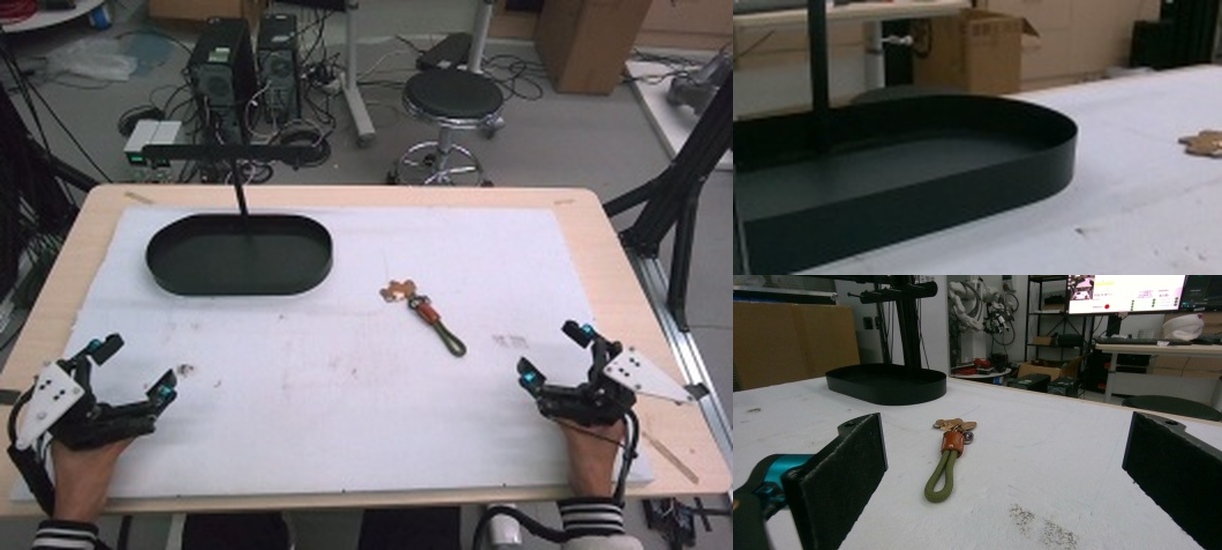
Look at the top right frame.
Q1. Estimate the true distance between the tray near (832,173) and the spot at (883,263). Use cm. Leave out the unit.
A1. 12.4

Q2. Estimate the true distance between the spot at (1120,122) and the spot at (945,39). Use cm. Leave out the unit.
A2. 204.1

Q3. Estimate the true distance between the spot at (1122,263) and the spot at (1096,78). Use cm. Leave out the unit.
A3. 340.3

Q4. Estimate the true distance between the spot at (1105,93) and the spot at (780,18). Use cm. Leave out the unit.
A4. 102.9

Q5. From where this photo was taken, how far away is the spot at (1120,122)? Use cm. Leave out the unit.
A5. 49.7

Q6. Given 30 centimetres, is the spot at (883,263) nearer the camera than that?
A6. yes

